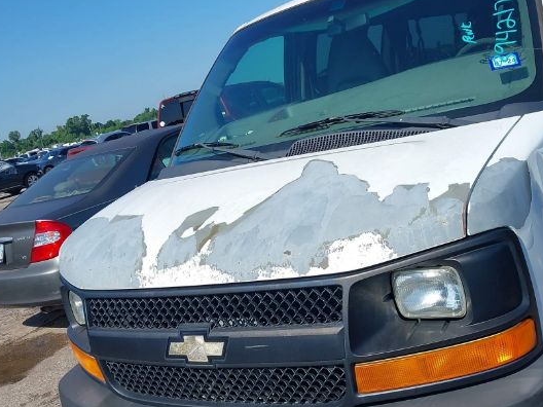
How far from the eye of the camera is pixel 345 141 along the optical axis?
2.83m

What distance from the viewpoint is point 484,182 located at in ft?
6.80

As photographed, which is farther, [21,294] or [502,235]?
[21,294]

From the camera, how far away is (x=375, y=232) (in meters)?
2.05

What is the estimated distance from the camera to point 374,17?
337 cm

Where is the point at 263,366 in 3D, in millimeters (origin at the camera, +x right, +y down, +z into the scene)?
(-22, 497, 2182)

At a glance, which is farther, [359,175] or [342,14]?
[342,14]

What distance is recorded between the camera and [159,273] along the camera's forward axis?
242cm

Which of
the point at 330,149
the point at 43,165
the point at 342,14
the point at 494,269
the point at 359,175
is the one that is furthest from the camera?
the point at 43,165

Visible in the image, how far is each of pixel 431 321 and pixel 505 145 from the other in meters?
0.66

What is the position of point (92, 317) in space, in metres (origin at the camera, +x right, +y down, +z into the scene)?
(-0.67, 0.42, 2.71)

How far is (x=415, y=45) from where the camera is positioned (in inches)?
123

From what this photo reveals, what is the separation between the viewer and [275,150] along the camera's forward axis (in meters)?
3.09

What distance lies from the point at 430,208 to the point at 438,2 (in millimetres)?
1475

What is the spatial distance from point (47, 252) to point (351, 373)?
4.35m

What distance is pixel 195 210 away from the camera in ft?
8.71

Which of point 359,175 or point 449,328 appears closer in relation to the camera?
point 449,328

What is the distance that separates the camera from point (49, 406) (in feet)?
15.7

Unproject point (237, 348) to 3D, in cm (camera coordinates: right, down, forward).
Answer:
(-10, 45, 221)

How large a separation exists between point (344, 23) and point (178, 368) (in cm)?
194

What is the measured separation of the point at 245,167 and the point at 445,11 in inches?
44.6

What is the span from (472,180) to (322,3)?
1935 millimetres

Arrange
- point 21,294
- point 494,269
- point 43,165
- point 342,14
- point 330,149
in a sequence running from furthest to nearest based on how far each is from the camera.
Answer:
point 43,165
point 21,294
point 342,14
point 330,149
point 494,269
